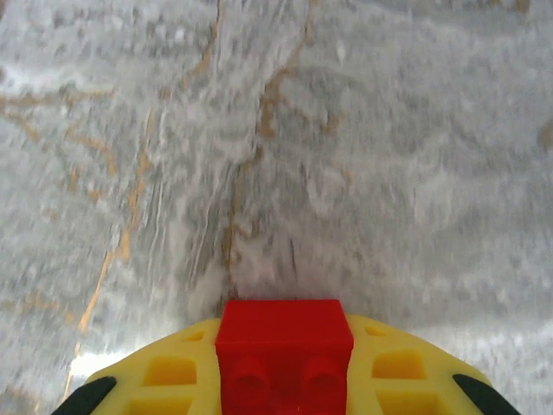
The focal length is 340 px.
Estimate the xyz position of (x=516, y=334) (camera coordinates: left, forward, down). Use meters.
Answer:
(-0.071, 0.099, 0.038)

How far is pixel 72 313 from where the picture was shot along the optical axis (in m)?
0.097

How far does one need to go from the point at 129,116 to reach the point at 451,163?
0.082m

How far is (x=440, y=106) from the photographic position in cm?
8.4

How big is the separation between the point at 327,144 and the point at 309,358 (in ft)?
0.166

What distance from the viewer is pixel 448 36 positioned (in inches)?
3.14

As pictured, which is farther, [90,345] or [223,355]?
[90,345]

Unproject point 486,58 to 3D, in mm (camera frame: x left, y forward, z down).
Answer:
(-51, 81, -36)

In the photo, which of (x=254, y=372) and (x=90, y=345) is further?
(x=90, y=345)

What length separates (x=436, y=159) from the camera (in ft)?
0.284

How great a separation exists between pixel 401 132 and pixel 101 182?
7.8 centimetres

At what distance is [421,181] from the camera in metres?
0.088

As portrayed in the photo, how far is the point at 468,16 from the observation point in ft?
0.258

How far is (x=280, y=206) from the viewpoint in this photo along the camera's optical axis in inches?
3.53

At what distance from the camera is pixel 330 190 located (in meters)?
0.089

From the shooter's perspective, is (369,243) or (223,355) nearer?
(223,355)

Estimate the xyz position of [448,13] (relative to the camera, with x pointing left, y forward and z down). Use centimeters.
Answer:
(-4.0, 7.9, -4.5)

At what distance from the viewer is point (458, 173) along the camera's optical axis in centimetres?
8.8

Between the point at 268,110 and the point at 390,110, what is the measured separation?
0.100 feet

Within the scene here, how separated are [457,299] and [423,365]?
0.039m
